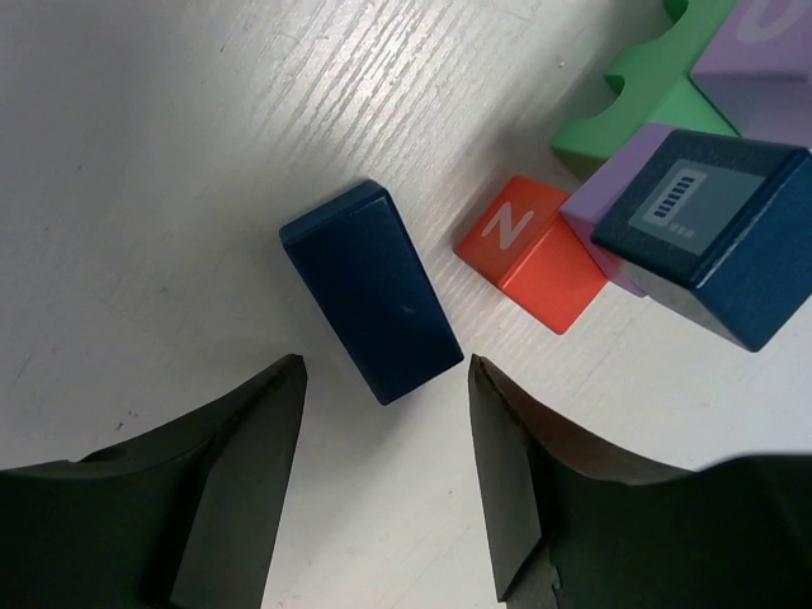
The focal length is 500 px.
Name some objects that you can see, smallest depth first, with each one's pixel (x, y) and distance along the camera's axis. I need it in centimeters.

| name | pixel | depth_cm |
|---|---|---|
| dark blue block | [717, 230] | 8.4 |
| purple block | [756, 70] | 10.1 |
| purple block | [590, 204] | 11.3 |
| green puzzle piece | [650, 80] | 12.5 |
| red cube | [523, 244] | 12.6 |
| dark blue block | [354, 251] | 12.8 |

